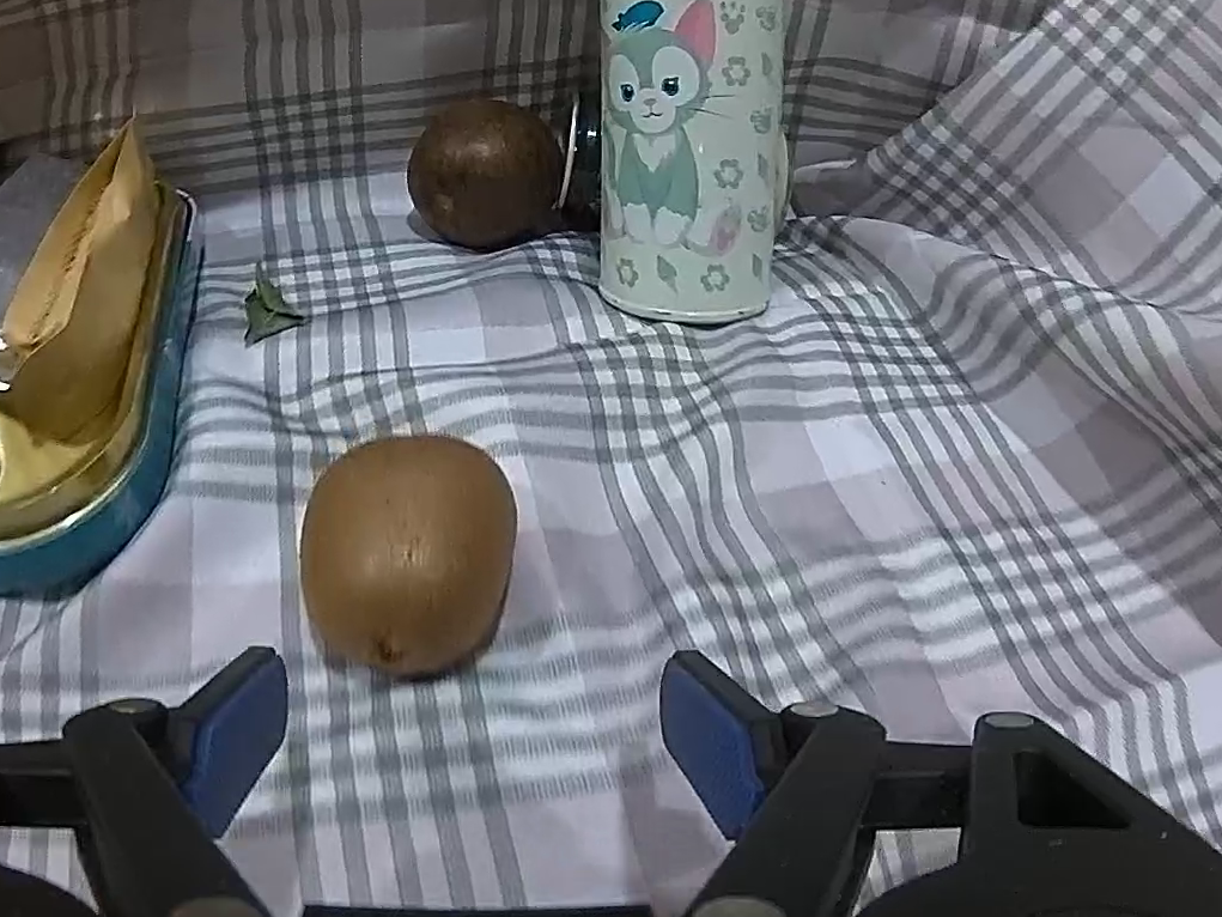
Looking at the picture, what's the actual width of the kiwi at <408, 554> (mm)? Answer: 49 millimeters wide.
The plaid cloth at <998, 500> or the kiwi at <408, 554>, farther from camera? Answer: The farther one is the plaid cloth.
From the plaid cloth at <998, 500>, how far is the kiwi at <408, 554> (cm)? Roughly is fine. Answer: Roughly 18 centimeters.
